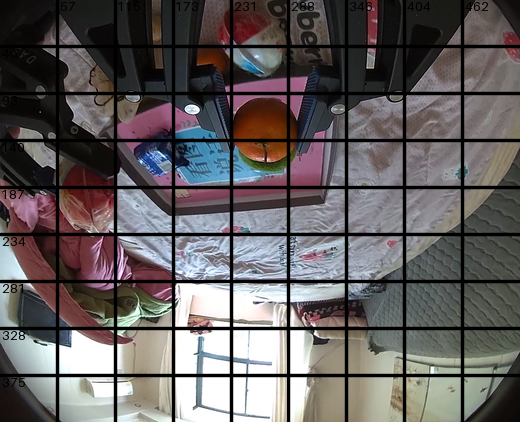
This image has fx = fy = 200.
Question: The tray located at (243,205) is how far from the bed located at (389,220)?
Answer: 34.4 centimeters.

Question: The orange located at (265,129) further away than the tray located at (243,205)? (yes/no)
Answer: No.

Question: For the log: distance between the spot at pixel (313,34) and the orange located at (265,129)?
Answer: 14.1 centimeters.

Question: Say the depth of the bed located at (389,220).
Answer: 41.0 centimeters.

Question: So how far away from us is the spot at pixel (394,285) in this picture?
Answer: 92.5 centimeters.

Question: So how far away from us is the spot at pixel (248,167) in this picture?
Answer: 30.3 centimeters.

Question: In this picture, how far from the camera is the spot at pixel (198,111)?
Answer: 7.9 centimeters.

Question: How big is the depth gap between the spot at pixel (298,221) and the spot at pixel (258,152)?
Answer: 33.7 centimeters.

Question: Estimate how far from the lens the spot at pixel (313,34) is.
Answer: 14.3 centimeters.

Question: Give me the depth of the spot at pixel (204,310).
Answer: 263.5 centimeters.

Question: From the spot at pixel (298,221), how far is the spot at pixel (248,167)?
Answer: 19.9 centimeters.

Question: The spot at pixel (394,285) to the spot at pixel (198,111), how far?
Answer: 129.7 centimeters.

